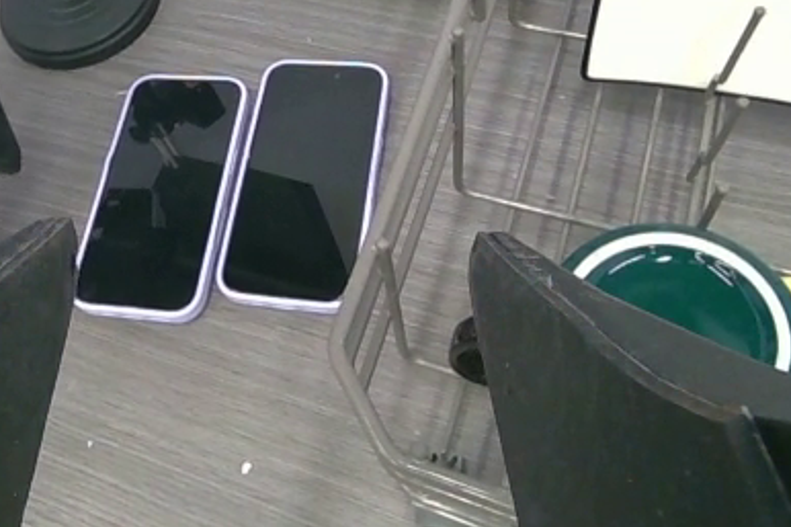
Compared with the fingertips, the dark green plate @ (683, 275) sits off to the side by 13.4 centimetres right.
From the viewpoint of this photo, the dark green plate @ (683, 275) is 26.2 centimetres away.
